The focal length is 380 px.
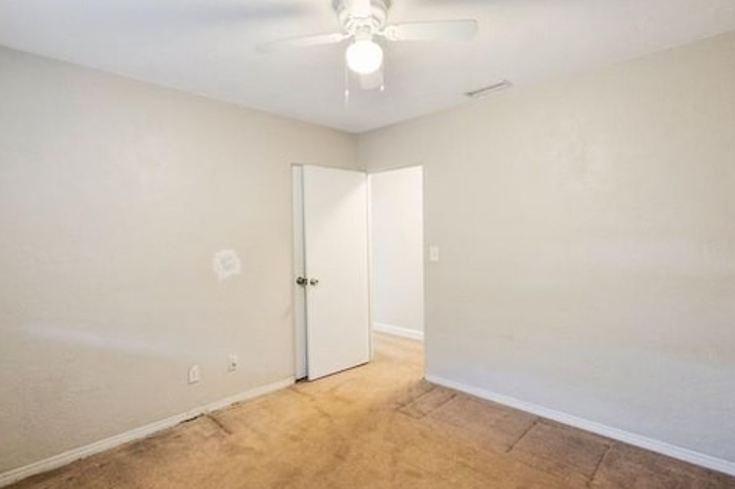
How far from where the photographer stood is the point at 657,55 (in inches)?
90.9

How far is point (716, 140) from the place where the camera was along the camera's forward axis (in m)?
2.14

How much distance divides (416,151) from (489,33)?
62.3 inches

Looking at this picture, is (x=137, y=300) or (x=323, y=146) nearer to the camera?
(x=137, y=300)

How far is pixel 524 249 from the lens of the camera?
9.72ft

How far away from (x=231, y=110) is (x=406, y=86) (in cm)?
144

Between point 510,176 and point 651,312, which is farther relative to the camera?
point 510,176

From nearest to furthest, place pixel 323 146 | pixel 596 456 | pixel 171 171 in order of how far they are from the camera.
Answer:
pixel 596 456
pixel 171 171
pixel 323 146

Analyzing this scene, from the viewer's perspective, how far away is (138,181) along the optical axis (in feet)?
8.71

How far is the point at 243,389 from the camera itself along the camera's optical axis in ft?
10.6

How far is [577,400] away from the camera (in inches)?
108

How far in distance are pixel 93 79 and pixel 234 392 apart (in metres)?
2.49

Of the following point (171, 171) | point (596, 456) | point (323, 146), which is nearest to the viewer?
point (596, 456)

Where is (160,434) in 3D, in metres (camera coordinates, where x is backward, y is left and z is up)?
(-2.71, 1.44, -1.32)

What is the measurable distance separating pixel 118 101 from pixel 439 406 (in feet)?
10.6

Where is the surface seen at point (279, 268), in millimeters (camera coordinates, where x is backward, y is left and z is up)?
(-3491, 797, -215)

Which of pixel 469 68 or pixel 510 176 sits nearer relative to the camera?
pixel 469 68

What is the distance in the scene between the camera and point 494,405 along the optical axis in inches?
123

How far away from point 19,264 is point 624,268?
12.1ft

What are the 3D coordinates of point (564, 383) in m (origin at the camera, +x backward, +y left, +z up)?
(-2.79, -1.43, -1.00)

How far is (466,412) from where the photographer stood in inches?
117

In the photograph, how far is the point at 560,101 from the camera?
8.92ft

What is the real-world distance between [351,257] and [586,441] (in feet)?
8.02
